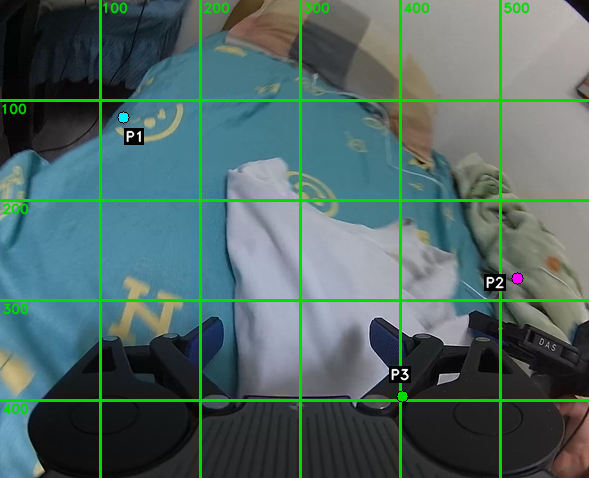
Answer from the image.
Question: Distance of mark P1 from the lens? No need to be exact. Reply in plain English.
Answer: By my estimate, mark P1 is 23 cm from the camera.

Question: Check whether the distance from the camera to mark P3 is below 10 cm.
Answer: yes

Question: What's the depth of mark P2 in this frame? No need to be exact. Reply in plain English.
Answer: Relative to the camera, mark P2 sits at a depth of 45 cm.

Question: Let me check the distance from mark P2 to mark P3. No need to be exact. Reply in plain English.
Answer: Straight-line distance, mark P2 to mark P3: 60 cm.

